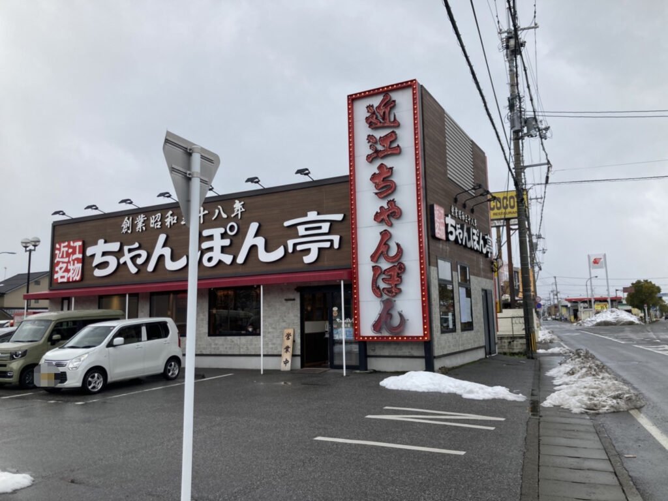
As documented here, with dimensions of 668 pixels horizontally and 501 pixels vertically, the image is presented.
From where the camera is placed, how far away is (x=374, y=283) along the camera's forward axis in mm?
12555

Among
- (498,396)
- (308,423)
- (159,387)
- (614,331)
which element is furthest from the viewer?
(614,331)

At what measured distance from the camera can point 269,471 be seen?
510 centimetres

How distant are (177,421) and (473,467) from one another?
4.74 m

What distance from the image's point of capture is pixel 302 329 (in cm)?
1424

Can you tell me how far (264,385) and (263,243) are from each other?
5.00 metres

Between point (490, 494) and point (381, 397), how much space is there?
522 cm

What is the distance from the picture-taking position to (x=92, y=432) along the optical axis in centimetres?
708

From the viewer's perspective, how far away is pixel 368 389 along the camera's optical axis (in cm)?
1045

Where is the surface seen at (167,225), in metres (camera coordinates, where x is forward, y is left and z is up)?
(17.05, 5.88, 0.89)

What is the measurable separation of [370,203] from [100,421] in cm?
809

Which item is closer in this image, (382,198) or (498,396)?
(498,396)

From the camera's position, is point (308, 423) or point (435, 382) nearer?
point (308, 423)

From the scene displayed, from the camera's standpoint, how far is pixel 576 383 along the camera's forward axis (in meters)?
10.4

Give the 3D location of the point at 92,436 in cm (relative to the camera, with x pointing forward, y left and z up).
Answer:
(684, 341, -263)

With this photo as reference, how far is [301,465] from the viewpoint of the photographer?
529 cm

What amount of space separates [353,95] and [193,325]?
37.2ft

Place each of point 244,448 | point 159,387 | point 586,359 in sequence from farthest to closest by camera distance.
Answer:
point 586,359
point 159,387
point 244,448

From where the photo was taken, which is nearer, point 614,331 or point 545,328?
point 614,331

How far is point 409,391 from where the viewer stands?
404 inches

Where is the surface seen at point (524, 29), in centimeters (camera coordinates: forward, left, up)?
(1579, -624, 724)

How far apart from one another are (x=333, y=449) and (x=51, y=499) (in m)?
2.99

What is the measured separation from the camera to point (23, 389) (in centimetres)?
1189
